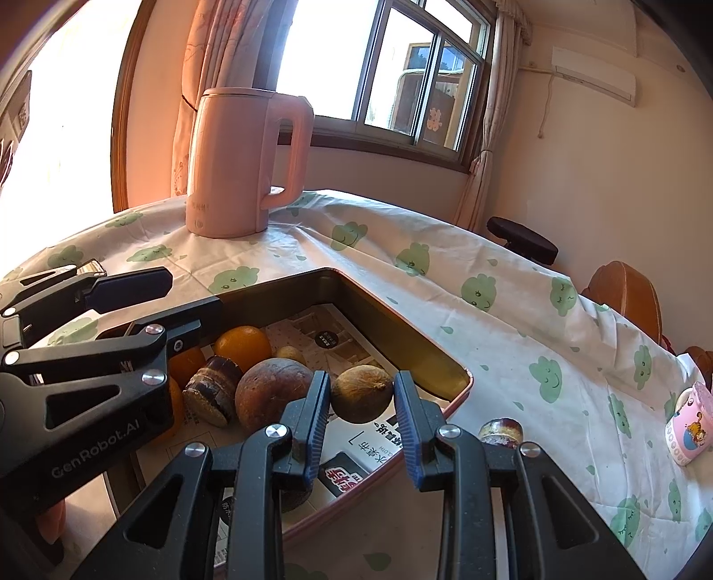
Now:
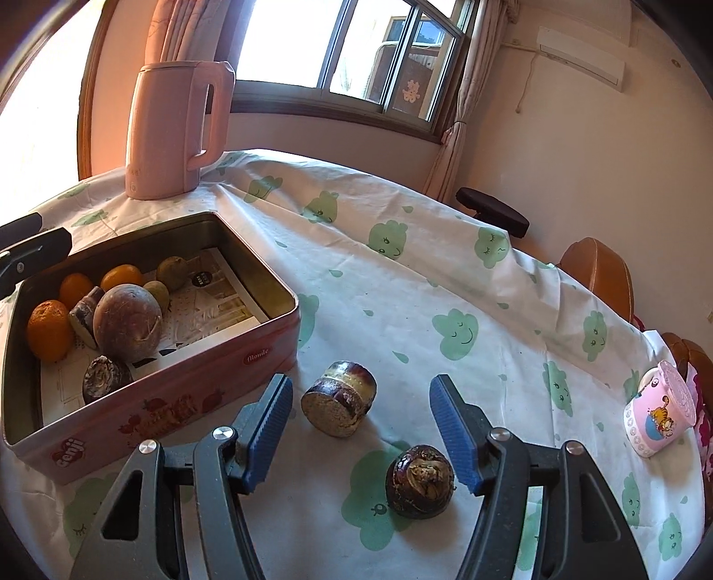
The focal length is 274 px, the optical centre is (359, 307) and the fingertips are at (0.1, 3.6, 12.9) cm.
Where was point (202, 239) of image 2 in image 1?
[317, 295]
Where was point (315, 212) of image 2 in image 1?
[407, 263]
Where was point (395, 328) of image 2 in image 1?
[506, 379]
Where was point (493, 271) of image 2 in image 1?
[566, 319]
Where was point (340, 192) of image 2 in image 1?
[429, 244]
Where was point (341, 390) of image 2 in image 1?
[511, 443]
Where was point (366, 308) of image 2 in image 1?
[481, 362]
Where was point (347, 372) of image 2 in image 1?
[507, 427]
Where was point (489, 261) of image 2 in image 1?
[562, 309]
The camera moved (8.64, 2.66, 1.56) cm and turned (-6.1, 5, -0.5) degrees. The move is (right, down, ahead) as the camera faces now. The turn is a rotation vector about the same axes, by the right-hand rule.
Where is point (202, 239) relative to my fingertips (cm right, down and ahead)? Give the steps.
Match in image 1: (317, 295)
Lens distortion: too large to triangulate
Depth ~ 21.6 cm
Right of the camera ~ -14.4 cm
Down from the camera ~ -6.2 cm
From the fingertips = (right, down, depth) - fingertips = (-14.4, -6.2, 21.6) - (0.1, 3.6, 12.9) = (-14.5, -9.8, 8.7) cm
Would closing now pinch that exact spot? no
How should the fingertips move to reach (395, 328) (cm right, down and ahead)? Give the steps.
Match in image 1: (506, 379)
Lens distortion: too large to triangulate
Depth ~ 22.0 cm
Right of the camera = (x - centre x) * depth / focal length = (395 - 359) * 22.0 / 274 = 2.9 cm
Down from the camera = (y - centre y) * depth / focal length = (328 - 307) * 22.0 / 274 = 1.7 cm
From the fingertips = (right, down, depth) - fingertips = (2.9, 1.7, 22.0) - (0.1, 3.6, 12.9) = (2.8, -1.9, 9.1) cm
Would closing now pinch that exact spot? no
